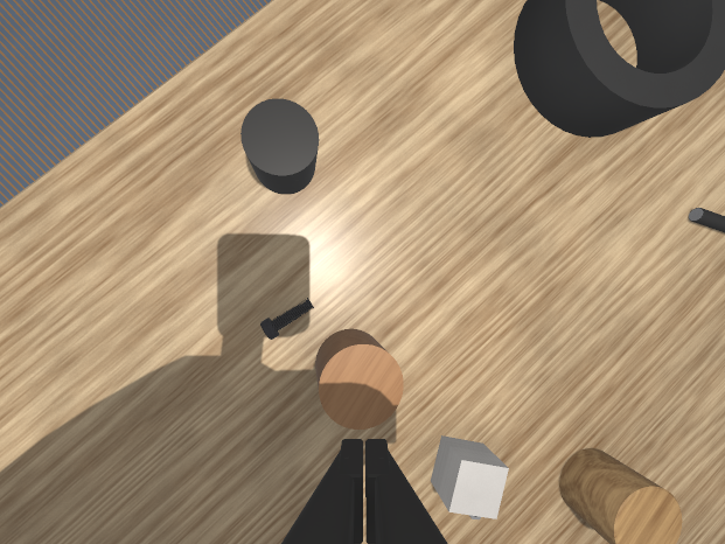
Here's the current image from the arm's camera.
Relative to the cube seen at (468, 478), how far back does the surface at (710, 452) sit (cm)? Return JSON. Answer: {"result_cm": 7}
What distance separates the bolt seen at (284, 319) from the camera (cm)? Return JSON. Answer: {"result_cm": 21}
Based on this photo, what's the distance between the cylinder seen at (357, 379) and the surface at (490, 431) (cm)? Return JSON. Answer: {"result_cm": 12}
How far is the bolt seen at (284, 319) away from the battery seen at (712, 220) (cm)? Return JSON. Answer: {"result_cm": 31}
